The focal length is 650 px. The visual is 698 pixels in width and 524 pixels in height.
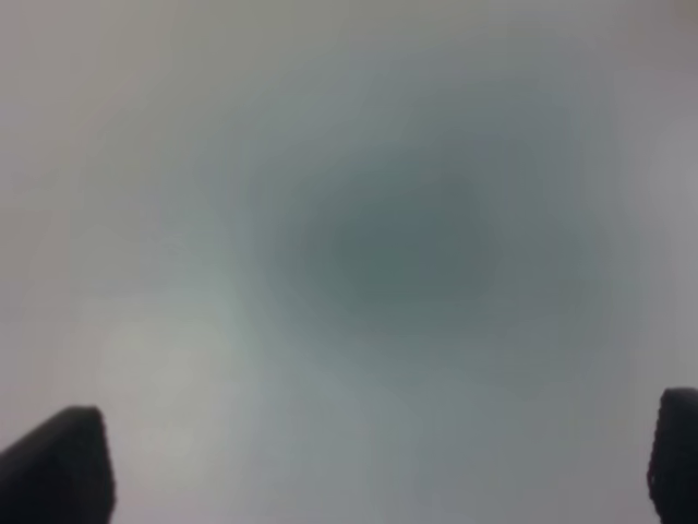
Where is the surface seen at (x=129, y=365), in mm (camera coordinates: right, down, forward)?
(-103, 47, 313)

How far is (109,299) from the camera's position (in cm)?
31.2

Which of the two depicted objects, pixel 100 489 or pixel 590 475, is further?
pixel 590 475

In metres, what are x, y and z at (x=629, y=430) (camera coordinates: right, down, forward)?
(0.134, 0.078, 0.313)

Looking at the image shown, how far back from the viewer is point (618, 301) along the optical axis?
312 mm

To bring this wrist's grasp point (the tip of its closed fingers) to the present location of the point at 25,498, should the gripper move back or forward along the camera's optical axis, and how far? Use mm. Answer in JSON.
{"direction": "back", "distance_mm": 28}

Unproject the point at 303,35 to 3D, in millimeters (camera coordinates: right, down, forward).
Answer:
(-20, -107, 308)

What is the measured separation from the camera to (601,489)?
0.31 metres

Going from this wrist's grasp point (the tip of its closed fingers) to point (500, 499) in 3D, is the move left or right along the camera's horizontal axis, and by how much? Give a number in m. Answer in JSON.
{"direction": "right", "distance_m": 0.067}

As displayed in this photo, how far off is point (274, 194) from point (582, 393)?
0.17 metres

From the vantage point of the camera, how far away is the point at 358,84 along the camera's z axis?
30.8cm

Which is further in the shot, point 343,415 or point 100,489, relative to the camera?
point 343,415

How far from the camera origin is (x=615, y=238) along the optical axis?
1.020 ft

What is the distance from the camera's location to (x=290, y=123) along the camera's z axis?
30.8cm

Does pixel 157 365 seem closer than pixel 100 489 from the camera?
No

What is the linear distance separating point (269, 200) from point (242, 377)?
0.09 metres

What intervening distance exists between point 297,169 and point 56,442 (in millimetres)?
220

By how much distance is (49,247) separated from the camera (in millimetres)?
311

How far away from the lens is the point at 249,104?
0.31 metres

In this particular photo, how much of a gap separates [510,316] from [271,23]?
0.18 m

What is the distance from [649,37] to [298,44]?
0.537 ft

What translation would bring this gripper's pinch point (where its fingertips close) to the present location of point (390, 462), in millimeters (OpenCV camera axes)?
(16, 62, 193)

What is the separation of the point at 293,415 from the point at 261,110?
14.5cm

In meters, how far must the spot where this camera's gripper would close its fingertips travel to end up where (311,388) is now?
0.20

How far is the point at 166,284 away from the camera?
1.026 ft
